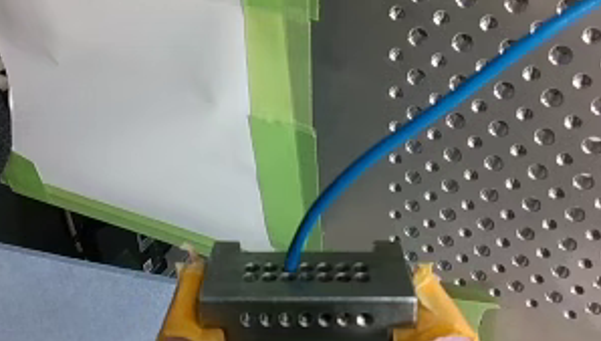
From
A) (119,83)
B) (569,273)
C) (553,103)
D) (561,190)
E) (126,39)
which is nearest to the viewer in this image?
(553,103)

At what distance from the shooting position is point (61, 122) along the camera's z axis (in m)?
0.475

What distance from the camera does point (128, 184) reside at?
471mm

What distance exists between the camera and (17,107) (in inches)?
19.93

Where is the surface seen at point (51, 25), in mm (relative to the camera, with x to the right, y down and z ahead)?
(-170, -99, 420)

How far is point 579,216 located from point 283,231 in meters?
0.185

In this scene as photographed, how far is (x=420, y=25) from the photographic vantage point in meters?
0.273

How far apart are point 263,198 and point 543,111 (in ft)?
0.617

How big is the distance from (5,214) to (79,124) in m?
0.420

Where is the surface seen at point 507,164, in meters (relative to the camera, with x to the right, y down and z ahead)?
(0.099, -0.003, 0.294)

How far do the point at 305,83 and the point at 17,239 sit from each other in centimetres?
65.2

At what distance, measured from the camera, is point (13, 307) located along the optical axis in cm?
53.5

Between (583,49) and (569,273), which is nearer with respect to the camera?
(583,49)

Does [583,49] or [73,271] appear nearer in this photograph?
[583,49]

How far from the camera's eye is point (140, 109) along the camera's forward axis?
41.0cm

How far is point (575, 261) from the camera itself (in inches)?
12.13

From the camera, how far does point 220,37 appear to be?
13.16 inches

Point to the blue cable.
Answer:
[430, 114]
